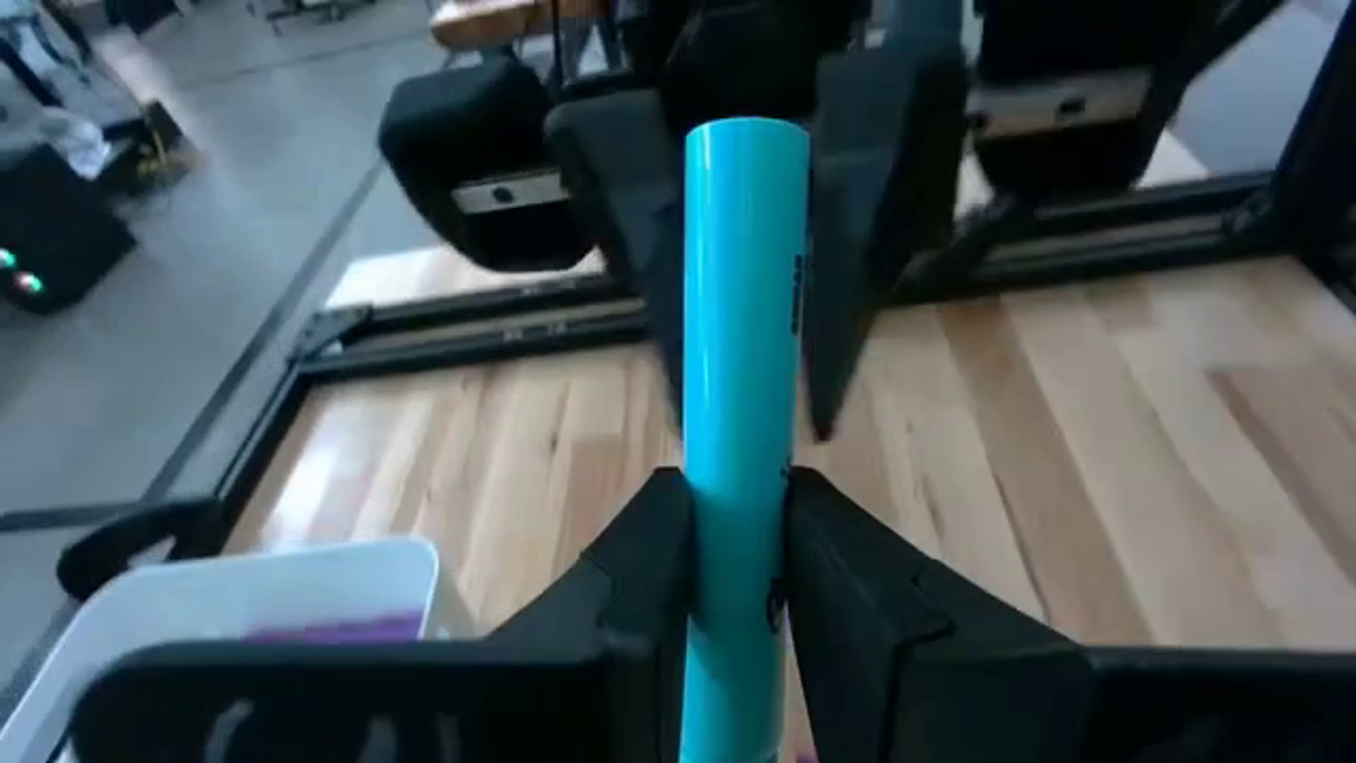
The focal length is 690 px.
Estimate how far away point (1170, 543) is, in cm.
33.1
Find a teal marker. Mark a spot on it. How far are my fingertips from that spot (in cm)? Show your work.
Where the fingertips would meet: pixel (747, 508), depth ≈ 11.0 cm
Teal marker: pixel (746, 181), depth ≈ 8.7 cm
Ahead = object depth - fingertip depth = 8.7 - 11.0 = -2.3 cm
Right of the fingertips ≈ -0.2 cm
Down from the fingertips ≈ -4.5 cm
Total distance = sqrt(ahead^2 + right^2 + down^2) = sqrt((-2.3)^2 + (-0.2)^2 + (-4.5)^2) = 5.1 cm
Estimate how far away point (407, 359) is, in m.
0.545
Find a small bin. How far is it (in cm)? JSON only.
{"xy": [346, 592], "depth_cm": 36.1}
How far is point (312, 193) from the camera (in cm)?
283.9
